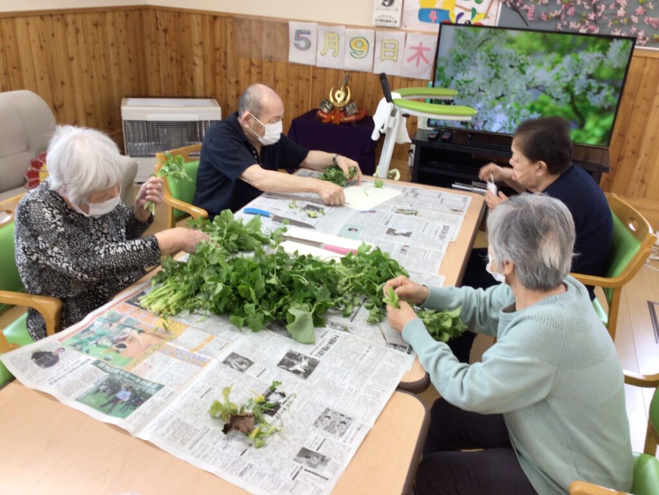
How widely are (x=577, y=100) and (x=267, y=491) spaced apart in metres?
3.74

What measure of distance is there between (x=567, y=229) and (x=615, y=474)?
0.60 metres

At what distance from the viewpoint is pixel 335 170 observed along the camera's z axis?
108 inches

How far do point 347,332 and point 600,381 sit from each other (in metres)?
0.65

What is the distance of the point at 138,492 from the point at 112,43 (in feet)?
16.0

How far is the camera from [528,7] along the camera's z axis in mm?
4066

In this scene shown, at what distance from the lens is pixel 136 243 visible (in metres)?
1.69

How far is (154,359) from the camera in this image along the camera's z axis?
4.43 feet

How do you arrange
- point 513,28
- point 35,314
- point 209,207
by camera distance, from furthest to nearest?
point 513,28
point 209,207
point 35,314

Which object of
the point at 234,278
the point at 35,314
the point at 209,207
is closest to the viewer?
the point at 234,278

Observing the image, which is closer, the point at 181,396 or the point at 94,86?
the point at 181,396

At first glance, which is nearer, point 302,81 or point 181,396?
point 181,396

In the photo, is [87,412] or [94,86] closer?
[87,412]

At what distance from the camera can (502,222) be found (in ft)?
4.49

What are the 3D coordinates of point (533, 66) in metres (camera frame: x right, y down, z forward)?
(1.47, -1.31, 3.90)

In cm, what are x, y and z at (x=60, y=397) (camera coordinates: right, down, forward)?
(-60, 33, 121)

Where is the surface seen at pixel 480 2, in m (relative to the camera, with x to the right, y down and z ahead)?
(1.18, -1.90, 4.21)

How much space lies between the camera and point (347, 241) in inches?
80.4

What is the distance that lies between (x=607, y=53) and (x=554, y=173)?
6.62ft

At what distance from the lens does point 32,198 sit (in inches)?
65.2

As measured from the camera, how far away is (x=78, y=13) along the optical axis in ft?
14.7

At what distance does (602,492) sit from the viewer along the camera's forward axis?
1.12 meters

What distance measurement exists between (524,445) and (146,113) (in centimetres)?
427
